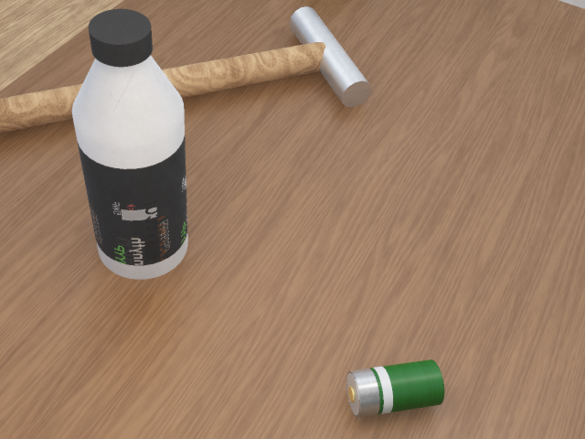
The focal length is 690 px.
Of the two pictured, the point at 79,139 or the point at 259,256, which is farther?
the point at 259,256

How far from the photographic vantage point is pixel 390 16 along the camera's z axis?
67.0cm

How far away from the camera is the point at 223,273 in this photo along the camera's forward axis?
0.45 metres

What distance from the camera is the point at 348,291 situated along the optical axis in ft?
1.49

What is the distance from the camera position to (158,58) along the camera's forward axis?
595 millimetres

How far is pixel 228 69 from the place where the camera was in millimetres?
556

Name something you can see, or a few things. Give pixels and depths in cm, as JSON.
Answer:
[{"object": "bottle", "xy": [132, 150], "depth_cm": 35.8}, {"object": "hammer", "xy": [185, 80], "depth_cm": 54.4}, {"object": "battery", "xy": [395, 388], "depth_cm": 38.4}]

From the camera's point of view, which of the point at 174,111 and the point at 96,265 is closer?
the point at 174,111

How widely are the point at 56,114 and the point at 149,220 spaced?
0.546 feet

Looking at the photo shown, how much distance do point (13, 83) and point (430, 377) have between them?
39.9 cm

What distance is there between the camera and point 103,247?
431 millimetres

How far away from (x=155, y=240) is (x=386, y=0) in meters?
0.40

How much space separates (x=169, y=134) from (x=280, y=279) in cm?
13.6

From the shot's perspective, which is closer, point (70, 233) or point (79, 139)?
point (79, 139)

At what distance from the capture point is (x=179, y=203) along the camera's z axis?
0.41 meters

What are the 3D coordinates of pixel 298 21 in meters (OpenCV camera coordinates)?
(0.005, -0.176, 0.613)

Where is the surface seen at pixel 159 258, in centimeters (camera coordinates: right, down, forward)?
(-8.4, 2.4, 43.3)

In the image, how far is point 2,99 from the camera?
506 mm
